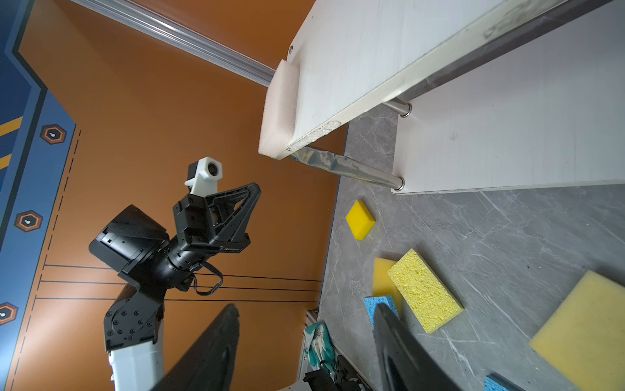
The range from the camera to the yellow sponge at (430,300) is 40 centimetres.
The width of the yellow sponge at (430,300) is 7 centimetres.
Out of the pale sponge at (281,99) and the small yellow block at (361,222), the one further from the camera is the small yellow block.
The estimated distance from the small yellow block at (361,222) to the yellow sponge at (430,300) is 25 centimetres.
